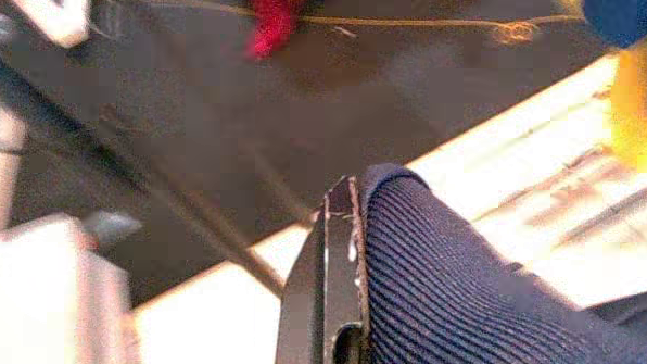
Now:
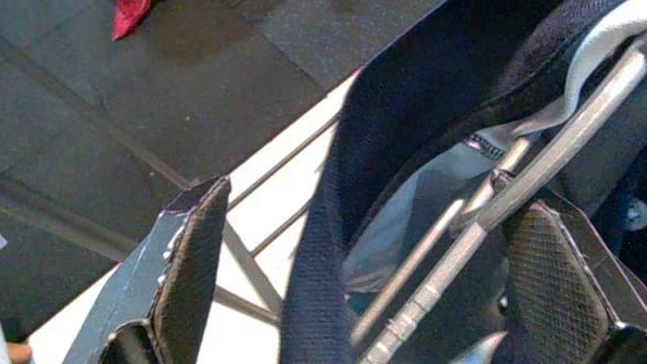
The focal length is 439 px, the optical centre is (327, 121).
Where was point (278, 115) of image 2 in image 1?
[390, 156]
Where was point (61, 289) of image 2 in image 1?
[171, 273]
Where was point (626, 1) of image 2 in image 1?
out of view
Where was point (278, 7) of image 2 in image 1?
[405, 51]
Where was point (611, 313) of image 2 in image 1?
on the gripper
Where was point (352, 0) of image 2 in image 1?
[480, 55]
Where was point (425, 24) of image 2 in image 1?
moved
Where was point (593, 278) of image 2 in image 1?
on the gripper
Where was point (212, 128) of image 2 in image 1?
[326, 156]
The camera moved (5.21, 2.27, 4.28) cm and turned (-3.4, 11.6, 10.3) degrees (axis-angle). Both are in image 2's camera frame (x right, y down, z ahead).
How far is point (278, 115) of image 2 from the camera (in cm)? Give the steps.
Match in image 1: (390, 156)
Lens distortion: small
Without the rotation = (390, 156) rotated by (3.4, -11.6, -10.3) degrees = (304, 126)
Shift in x = 304 − 278 = 26 px
Pixels from centre = 304 − 327 = -23 px
Depth = (focal length × move right − pixels from centre × move ahead) ÷ shift = (439 × 5.21 − (-23) × 4.28) ÷ 26 = (2287.19 − (-98.44)) ÷ 26 = 2385.63 ÷ 26 = 91.8 cm
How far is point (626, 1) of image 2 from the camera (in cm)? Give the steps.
Match in image 1: out of view, so can't triangulate
Depth by eye ≈ 8.6 cm
